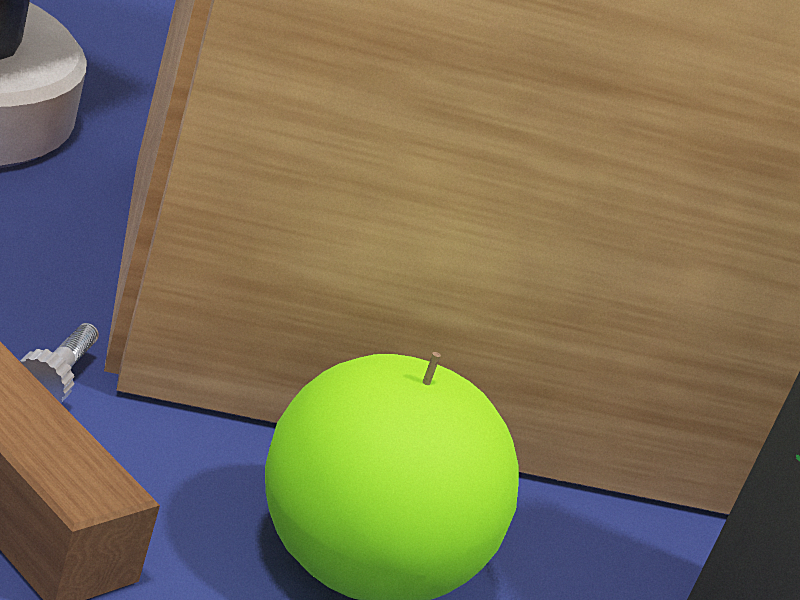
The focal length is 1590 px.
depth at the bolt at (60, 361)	515 millimeters
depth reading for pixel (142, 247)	528 millimeters
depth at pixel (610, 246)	524 millimeters
